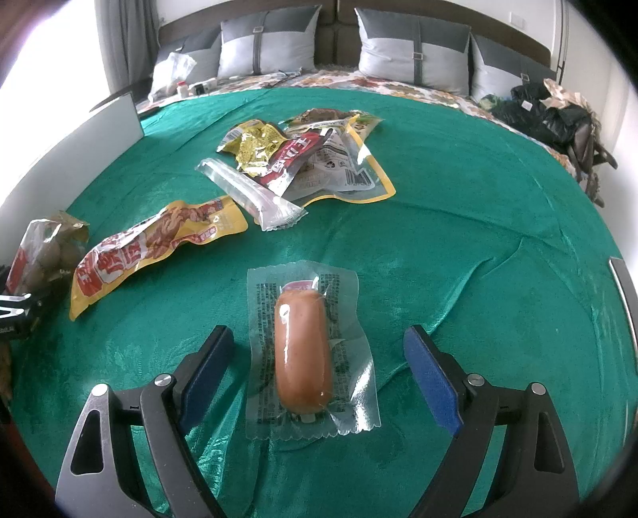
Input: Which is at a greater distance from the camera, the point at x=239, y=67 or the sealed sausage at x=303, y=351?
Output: The point at x=239, y=67 is further away.
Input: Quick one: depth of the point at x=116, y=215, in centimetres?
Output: Looks like 18.9 cm.
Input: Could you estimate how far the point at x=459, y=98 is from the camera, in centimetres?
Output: It's about 75.1 cm away.
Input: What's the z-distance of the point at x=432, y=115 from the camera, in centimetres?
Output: About 32.7 cm from the camera.
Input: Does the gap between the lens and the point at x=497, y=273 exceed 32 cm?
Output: no
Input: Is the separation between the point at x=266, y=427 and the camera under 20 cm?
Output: yes
